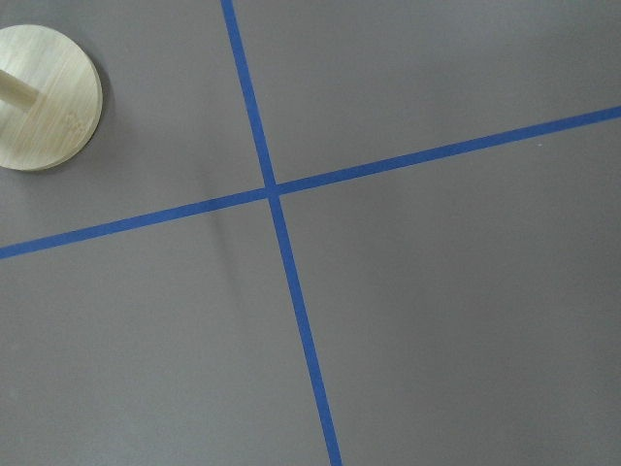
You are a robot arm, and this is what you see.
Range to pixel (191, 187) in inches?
15.5 inches
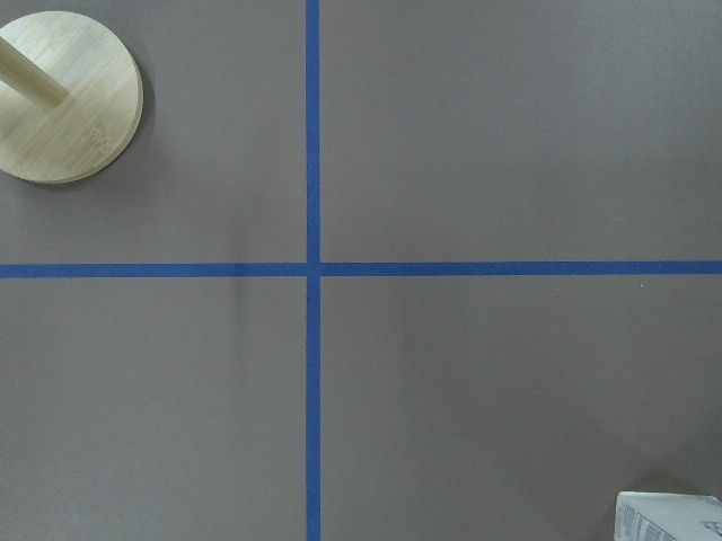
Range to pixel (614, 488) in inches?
15.0 inches
